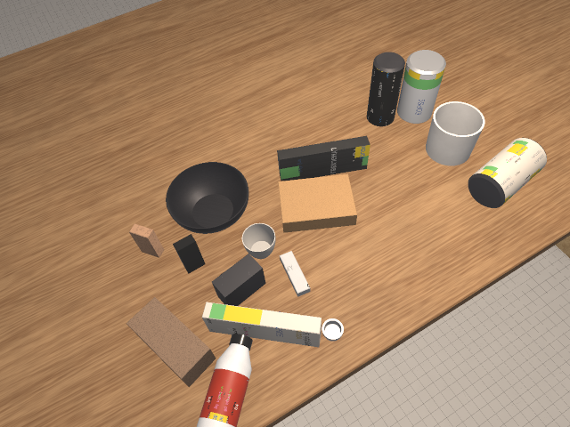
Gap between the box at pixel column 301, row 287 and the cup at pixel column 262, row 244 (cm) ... 1.3 centimeters
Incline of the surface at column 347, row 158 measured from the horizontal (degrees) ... 90 degrees
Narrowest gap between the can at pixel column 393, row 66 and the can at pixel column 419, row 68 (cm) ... 0.8 centimeters
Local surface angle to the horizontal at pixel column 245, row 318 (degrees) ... 1 degree
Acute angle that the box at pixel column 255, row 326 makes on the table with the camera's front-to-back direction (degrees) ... 76 degrees
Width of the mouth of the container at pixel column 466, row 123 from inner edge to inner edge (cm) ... 7.7 centimeters
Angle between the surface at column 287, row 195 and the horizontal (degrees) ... 0 degrees
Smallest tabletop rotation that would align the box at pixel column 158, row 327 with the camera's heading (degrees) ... 44 degrees
